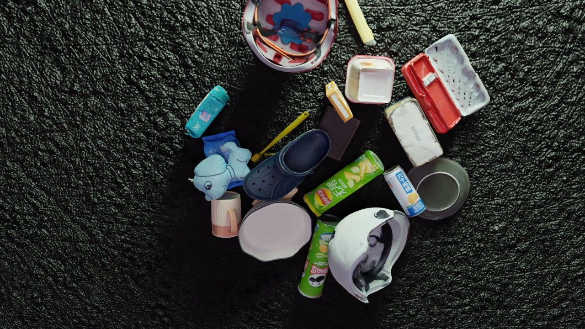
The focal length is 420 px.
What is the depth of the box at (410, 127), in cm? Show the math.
Edges: (397, 101), (430, 161)
True size ≈ 17.2 cm
Size in pixels = √((430 − 397)² + (161 − 101)²) = 68 px
Depth = focal length × true size / size in pixels = 420 × 17.2 / 68 = 106.2 cm
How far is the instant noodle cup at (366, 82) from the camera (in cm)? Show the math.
Edges: (345, 79), (393, 79)
True size ≈ 11.4 cm
Size in pixels = 393 − 345 = 48 px
Depth = focal length × true size / size in pixels = 420 × 11.4 / 48 = 99.8 cm
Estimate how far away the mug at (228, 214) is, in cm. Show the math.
Edges: (226, 191), (227, 238)
True size ≈ 12.6 cm
Size in pixels = √((227 − 226)² + (238 − 191)²) = 47 px
Depth = focal length × true size / size in pixels = 420 × 12.6 / 47 = 112.6 cm
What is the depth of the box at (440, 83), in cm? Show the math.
Edges: (427, 48), (467, 115)
True size ≈ 19.3 cm
Size in pixels = √((467 − 427)² + (115 − 48)²) = 78 px
Depth = focal length × true size / size in pixels = 420 × 19.3 / 78 = 103.9 cm
